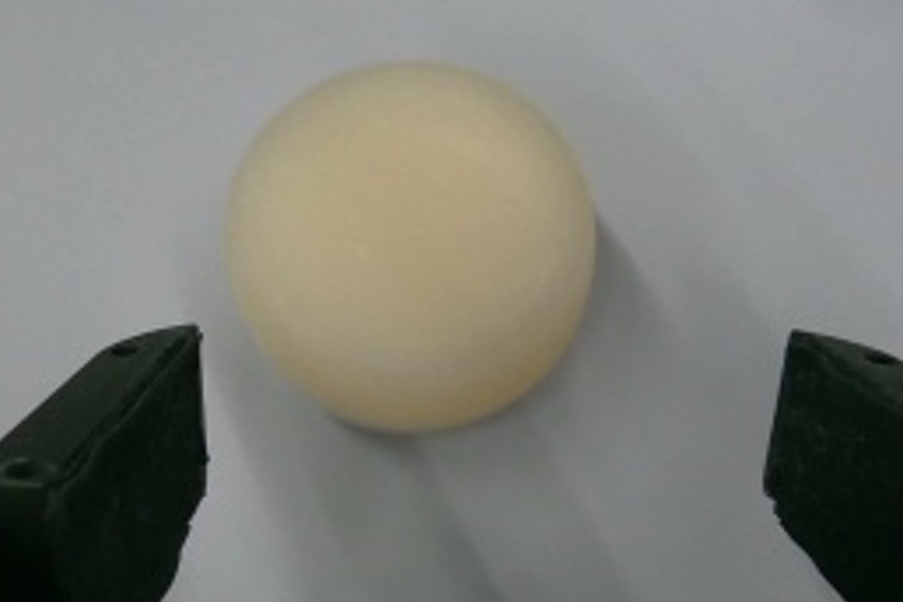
**Determine the physical width of the round cream soap. Answer in inches.**
2.4 inches, roughly.

**Report the depth value at the round cream soap. Answer in inches.**
About 4.8 inches from the camera.

